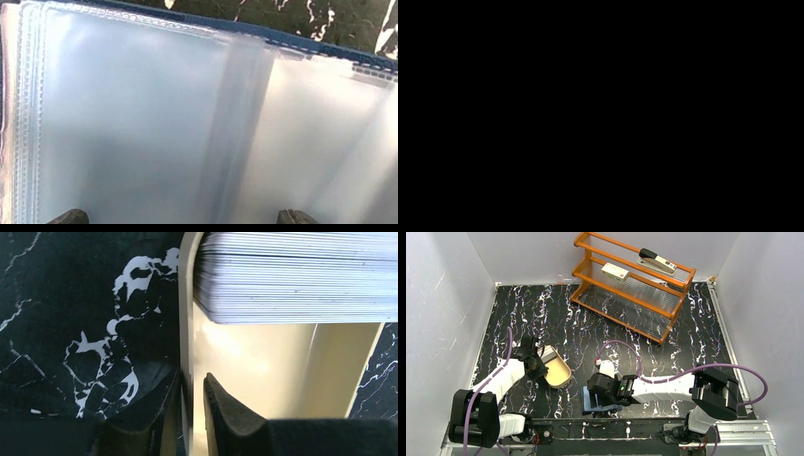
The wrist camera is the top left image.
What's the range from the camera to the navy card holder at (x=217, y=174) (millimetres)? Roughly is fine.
146
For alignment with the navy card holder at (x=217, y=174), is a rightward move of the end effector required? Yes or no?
yes
